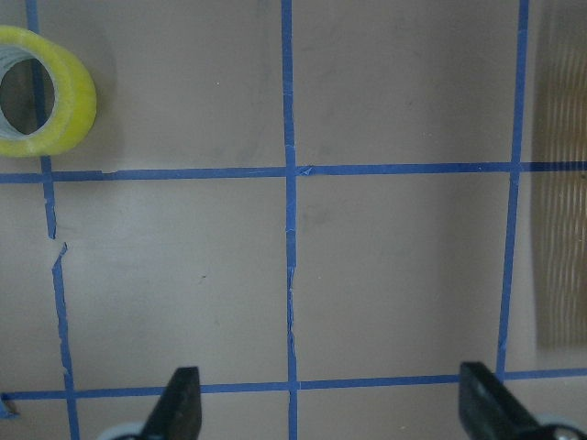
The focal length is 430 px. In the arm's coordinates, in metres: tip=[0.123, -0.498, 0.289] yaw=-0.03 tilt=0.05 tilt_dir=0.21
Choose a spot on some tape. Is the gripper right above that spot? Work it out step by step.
Tape: at (70, 121)
Where the gripper would land: (294, 247)
Gap right in the picture ≈ -0.197 m
Gap up in the picture ≈ 0.127 m
Picture right, in the arm's axes = (cos(yaw), sin(yaw)) = (cos(-0.03), sin(-0.03)) = (1.000, -0.030)
Picture up, in the arm's axes = (-sin(yaw), cos(yaw)) = (0.030, 1.000)
Move = gap right × picture right + gap up × picture up = -0.197 × (1.000, -0.030) + 0.127 × (0.030, 1.000) = (-0.193, 0.133) m
New position = tip + move = (0.123, -0.498) + (-0.193, 0.133) = (-0.070, -0.365) m
Distance to move = √((-0.193)² + 0.133²) = 0.234 m
Lined up (within 0.02 m)? 0.234 ≥ 0.02, so no
